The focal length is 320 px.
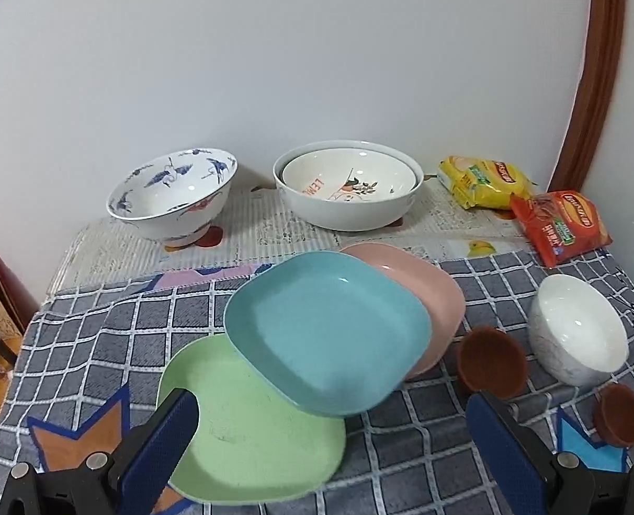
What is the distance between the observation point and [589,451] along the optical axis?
0.173 m

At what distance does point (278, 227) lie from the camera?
422 mm

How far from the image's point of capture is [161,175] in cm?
43.9

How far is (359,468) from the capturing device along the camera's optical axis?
0.187m

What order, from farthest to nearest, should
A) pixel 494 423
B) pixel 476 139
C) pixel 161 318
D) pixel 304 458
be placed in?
pixel 476 139, pixel 161 318, pixel 304 458, pixel 494 423

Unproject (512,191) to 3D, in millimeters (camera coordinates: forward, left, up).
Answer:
(447, -314, 118)

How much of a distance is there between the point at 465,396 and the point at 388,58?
467 millimetres

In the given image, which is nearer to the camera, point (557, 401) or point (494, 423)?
point (494, 423)

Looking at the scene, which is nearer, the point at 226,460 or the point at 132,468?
the point at 132,468

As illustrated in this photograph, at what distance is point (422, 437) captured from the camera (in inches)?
7.85

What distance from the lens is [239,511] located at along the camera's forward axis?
16.6cm

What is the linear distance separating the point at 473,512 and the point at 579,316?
0.787 ft

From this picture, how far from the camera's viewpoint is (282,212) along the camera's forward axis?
45.4cm

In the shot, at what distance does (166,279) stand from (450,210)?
0.403m

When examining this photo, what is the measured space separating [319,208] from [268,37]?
0.898 feet

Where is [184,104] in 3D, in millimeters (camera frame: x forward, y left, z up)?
(414, 196, 232)

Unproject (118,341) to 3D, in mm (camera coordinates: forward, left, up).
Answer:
(271, 201, -77)

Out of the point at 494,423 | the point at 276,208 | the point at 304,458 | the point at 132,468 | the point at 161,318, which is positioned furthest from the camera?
the point at 276,208

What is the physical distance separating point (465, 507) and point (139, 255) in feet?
1.498

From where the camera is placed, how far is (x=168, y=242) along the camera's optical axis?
0.402 m

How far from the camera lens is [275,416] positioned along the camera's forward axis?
227 millimetres

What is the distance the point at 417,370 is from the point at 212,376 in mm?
172

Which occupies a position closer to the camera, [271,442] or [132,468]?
[132,468]
